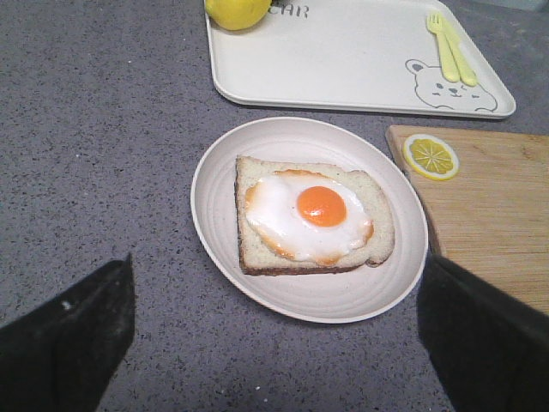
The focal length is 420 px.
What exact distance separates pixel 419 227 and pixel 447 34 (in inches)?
14.77

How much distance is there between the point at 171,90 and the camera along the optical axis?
1.392 feet

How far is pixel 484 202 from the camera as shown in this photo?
0.41 metres

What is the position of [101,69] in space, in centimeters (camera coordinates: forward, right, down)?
(42.0, -17.2, -11.6)

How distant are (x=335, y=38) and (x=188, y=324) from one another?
412mm

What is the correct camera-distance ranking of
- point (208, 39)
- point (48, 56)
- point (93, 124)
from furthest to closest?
point (208, 39)
point (48, 56)
point (93, 124)

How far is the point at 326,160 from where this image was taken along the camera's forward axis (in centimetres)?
40.1

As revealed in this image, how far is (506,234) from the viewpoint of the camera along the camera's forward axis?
38.7 centimetres

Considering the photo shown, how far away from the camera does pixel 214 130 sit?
0.40m

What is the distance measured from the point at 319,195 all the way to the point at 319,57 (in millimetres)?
236

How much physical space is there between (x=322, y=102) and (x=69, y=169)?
252 mm

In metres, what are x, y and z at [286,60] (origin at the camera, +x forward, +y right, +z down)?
(0.495, 0.013, -0.148)

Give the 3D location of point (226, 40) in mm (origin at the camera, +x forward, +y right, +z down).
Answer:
(492, -57, -170)

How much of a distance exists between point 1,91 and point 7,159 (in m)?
0.08

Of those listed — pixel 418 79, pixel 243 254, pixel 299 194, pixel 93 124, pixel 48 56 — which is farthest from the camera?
pixel 418 79

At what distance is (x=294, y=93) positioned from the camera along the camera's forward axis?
461 mm

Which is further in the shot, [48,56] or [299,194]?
[48,56]

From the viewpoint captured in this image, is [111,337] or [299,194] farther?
[299,194]

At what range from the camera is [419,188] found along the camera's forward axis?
396mm

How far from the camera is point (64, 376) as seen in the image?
0.241 ft

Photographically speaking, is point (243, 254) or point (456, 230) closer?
point (243, 254)

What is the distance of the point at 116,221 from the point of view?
1.061ft

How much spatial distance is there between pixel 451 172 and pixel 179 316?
290 mm
